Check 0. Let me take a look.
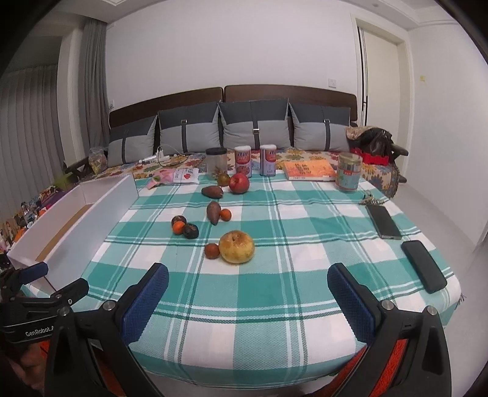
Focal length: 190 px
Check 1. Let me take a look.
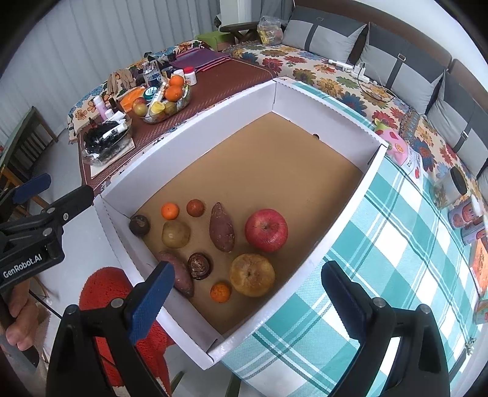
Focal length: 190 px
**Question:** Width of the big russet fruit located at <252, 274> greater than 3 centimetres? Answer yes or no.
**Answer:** Yes

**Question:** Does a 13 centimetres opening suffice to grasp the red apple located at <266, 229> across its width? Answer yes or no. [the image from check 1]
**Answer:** Yes

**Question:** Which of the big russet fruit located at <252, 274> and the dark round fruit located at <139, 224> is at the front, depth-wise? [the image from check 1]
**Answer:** The big russet fruit

